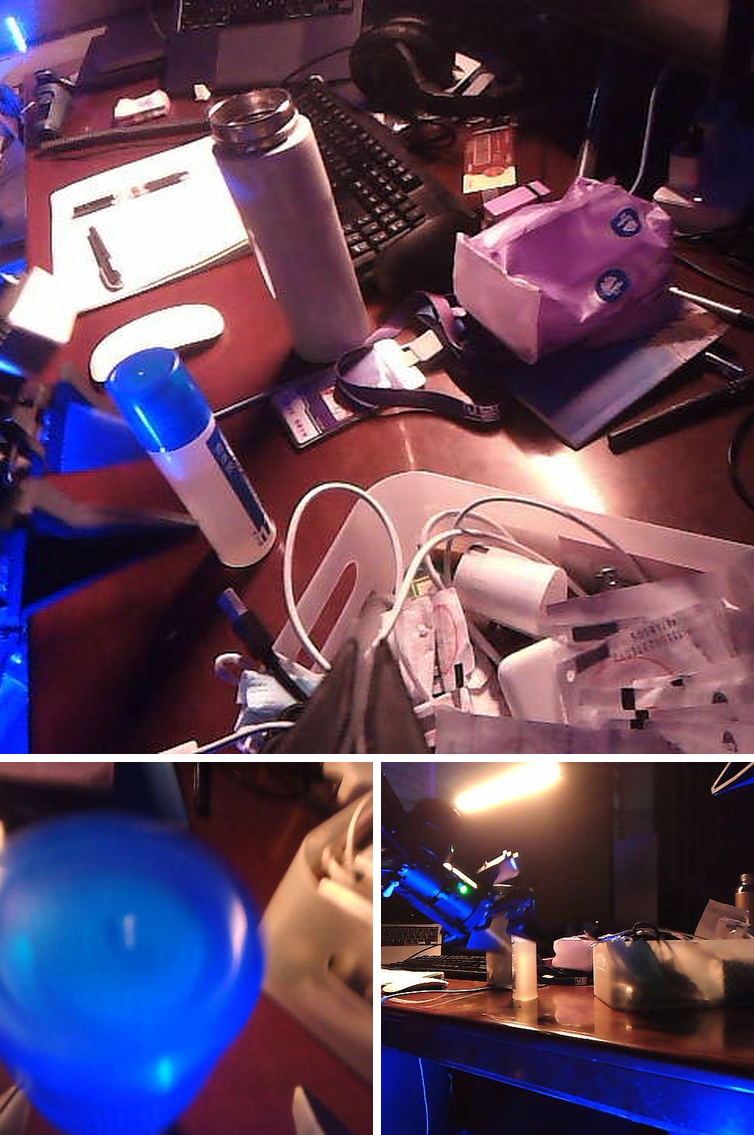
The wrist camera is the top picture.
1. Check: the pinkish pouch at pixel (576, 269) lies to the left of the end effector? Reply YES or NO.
NO.
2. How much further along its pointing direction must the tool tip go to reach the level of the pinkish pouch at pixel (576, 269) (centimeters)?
39.3
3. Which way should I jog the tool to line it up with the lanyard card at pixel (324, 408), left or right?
left
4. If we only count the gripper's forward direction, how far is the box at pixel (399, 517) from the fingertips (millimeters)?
202
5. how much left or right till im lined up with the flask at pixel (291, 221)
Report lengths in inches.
3.7 to the left
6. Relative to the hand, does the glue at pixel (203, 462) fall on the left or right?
left
